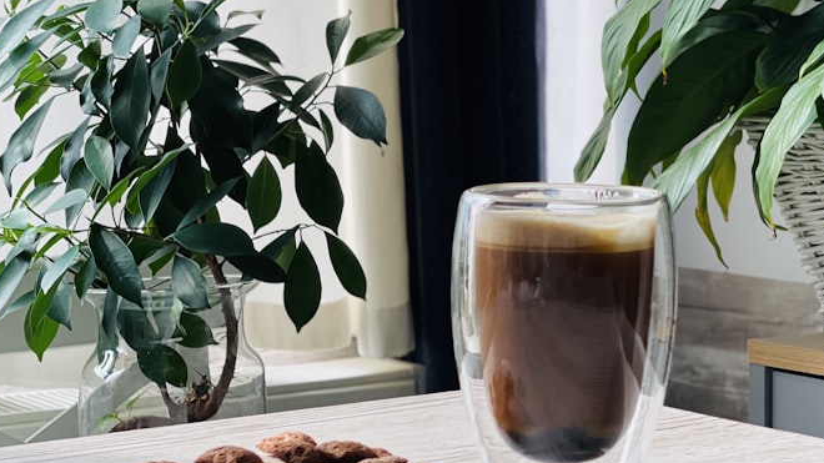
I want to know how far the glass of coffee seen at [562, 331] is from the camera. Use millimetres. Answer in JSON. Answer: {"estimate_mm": 859}
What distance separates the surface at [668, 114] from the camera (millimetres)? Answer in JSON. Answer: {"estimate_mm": 1358}
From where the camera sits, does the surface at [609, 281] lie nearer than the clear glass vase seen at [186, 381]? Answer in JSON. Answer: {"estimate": true}
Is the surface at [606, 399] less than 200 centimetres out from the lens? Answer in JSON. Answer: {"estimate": true}
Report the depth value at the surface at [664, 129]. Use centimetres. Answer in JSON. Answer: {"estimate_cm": 135.8}
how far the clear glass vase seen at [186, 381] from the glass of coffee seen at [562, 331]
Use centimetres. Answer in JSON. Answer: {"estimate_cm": 41.4}
